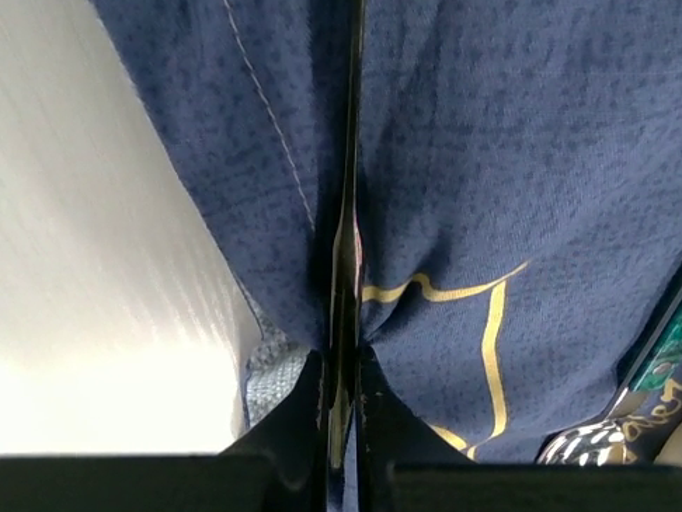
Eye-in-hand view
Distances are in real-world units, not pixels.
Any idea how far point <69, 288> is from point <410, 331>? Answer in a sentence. A string stretched from point <69, 288> to point <410, 331> would measure 8.1 cm.
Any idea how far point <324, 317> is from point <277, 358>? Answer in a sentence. A string stretched from point <324, 317> to point <277, 358> would measure 2.3 cm.
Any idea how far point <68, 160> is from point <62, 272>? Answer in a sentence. A string stretched from point <68, 160> to point <62, 272> would measure 3.0 cm.
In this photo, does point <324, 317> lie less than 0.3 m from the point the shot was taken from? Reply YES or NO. YES
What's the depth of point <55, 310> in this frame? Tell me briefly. Measured from the camera, point <55, 310> is 12.7 cm away.
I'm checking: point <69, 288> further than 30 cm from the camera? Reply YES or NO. NO
